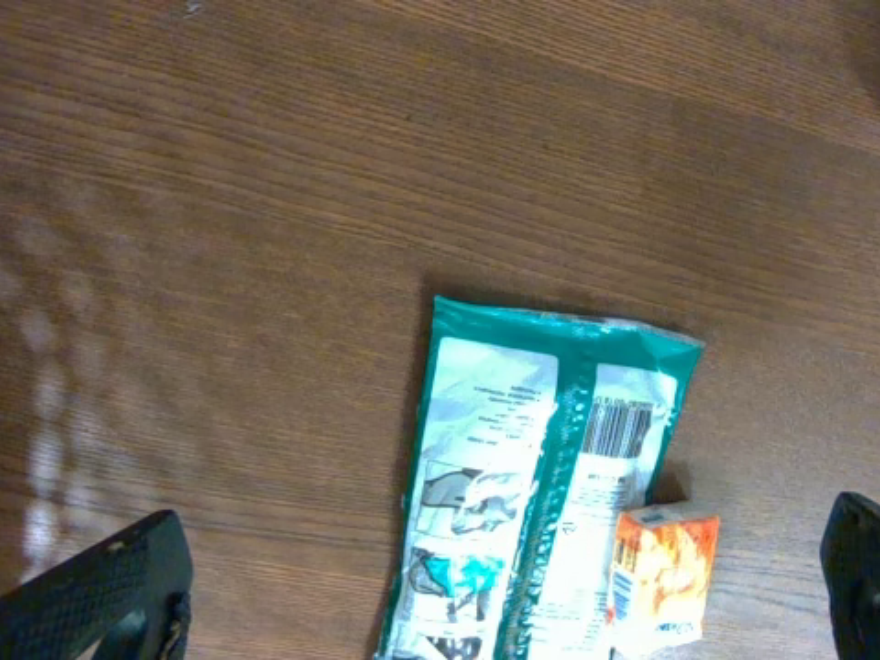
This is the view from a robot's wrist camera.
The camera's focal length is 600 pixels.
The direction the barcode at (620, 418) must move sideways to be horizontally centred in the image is left.
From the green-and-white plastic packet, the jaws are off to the left as seen in the photo.
